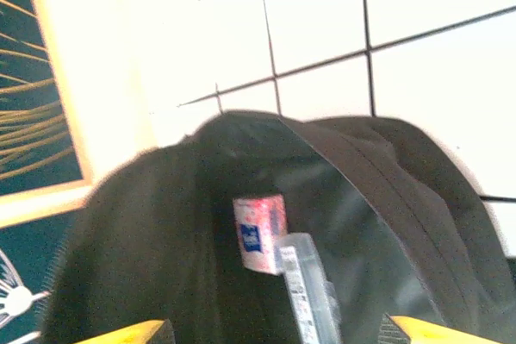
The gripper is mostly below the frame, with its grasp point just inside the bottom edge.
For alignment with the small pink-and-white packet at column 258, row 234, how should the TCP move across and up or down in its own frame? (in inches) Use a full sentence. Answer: To line the gripper up with the small pink-and-white packet at column 258, row 234 in its own frame, it should move 0.5 inches to the left and 2.9 inches down.
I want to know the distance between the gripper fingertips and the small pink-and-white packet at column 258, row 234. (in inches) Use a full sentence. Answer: From the fingertips, the distance to the small pink-and-white packet at column 258, row 234 comes to 7.7 inches.
